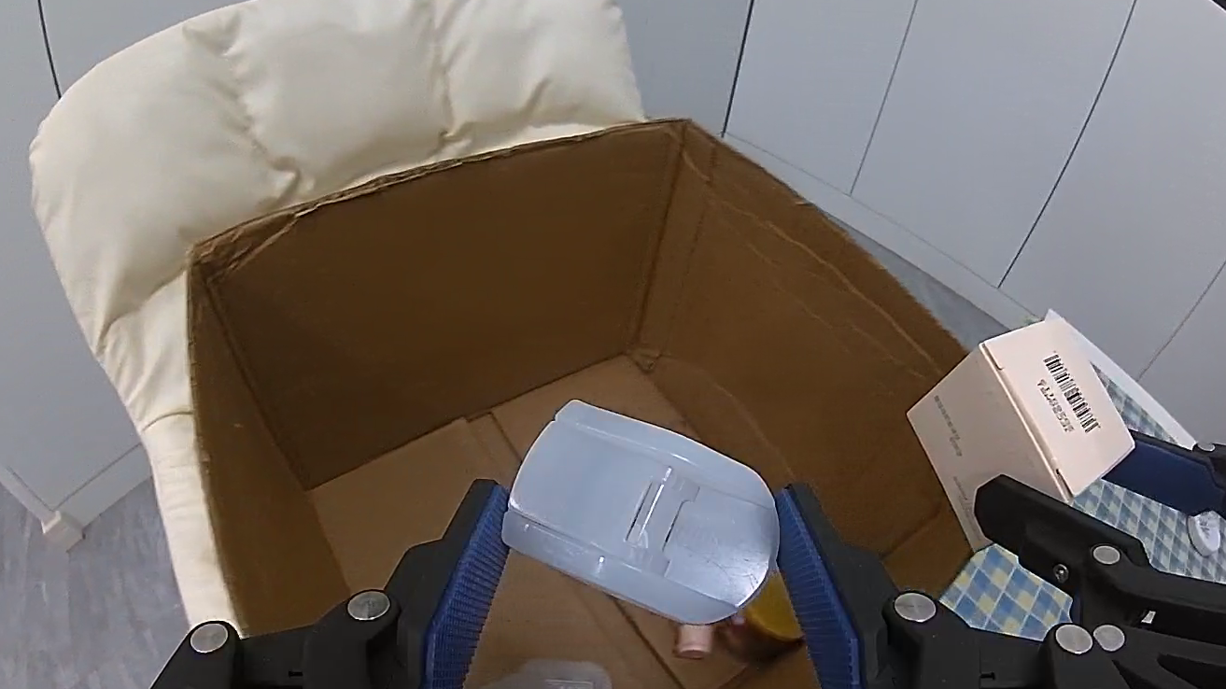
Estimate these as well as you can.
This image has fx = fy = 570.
1. So in this shot, is the cream armchair at [316, 84] right or left of the amber bottle at [773, 621]?
Left
2. In relation to the open cardboard box at [456, 280], is the amber bottle at [773, 621] right or left in the image?
Right
3. Is the width of the translucent pale-blue plastic case at [642, 513] greater than 20 mm? True or false?
True
4. To head to the translucent pale-blue plastic case at [642, 513], should the amber bottle at [773, 621] move down or up in the image?
Up
5. Is the translucent pale-blue plastic case at [642, 513] to the left or right of the open cardboard box at [456, 280] in the image?
Right
6. Which vertical direction in the frame gets the cream armchair at [316, 84] over to the open cardboard box at [456, 280]?
Down
